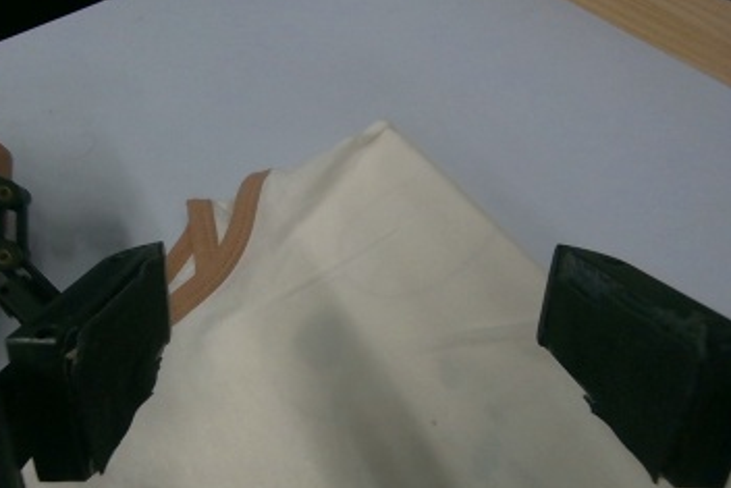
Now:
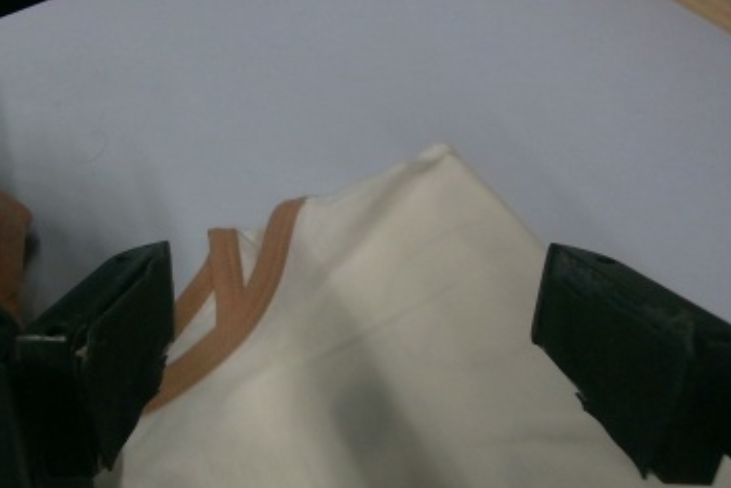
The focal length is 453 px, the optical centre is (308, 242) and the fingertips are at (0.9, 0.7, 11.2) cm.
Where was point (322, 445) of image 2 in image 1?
[288, 364]
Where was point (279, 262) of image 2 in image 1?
[248, 222]
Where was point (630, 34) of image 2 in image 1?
[541, 30]
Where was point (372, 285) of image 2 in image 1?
[328, 236]
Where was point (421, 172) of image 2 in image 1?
[365, 145]
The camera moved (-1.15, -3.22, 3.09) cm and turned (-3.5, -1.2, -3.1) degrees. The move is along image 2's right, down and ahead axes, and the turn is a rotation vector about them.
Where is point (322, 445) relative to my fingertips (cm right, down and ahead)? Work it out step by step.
Same point in image 1: (288, 364)
Lens distortion: small
Without the rotation = (288, 364) rotated by (3.5, 1.2, 3.1) degrees = (292, 334)
Shift in y = 334 - 445 = -111 px
Pixels from centre = 334 - 242 = 92 px
Depth = (focal length · move down - pixels from centre · move ahead) / shift = (453 · (-3.22) - 92 · 3.09) / (-111) = (-1458.66 - 284.28) / (-111) = -1742.94 / (-111) = 15.7 cm
Right of the camera = (x - centre x) · depth / focal length = (322 - 308) · 15.7 / 453 = 0.5 cm
Down from the camera = (y - centre y) · depth / focal length = (445 - 242) · 15.7 / 453 = 7.0 cm
Offset = (right, down, depth) - fingertips = (0.5, 7.0, 15.7) - (0.9, 0.7, 11.2) = (-0.4, 6.3, 4.5) cm
Between the fingers? no
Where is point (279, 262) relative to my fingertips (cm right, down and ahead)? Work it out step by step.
Same point in image 1: (248, 222)
Lens distortion: small
Without the rotation = (248, 222) rotated by (3.5, 1.2, 3.1) degrees = (259, 191)
Shift in y = 191 - 262 = -71 px
Pixels from centre = 191 - 242 = -51 px
Depth = (focal length · move down - pixels from centre · move ahead) / shift = (453 · (-3.22) - (-51) · 3.09) / (-71) = (-1458.66 - (-157.59)) / (-71) = -1301.07 / (-71) = 18.3 cm
Right of the camera = (x - centre x) · depth / focal length = (279 - 308) · 18.3 / 453 = -1.2 cm
Down from the camera = (y - centre y) · depth / focal length = (262 - 242) · 18.3 / 453 = 0.8 cm
Offset = (right, down, depth) - fingertips = (-1.2, 0.8, 18.3) - (0.9, 0.7, 11.2) = (-2.1, 0.1, 7.1) cm
Between the fingers? no
